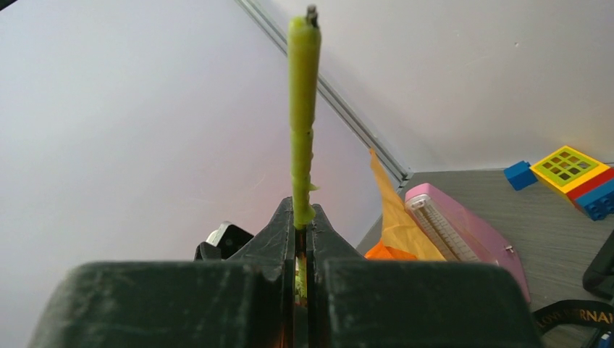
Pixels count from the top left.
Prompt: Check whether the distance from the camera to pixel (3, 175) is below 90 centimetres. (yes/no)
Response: yes

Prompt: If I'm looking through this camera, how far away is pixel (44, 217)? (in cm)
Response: 65.1 centimetres

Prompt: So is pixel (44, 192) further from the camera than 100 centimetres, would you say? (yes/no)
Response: no

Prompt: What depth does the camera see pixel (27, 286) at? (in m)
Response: 0.640 metres

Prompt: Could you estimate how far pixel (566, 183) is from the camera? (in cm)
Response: 46.6 centimetres

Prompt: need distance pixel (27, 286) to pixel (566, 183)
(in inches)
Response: 39.6 inches

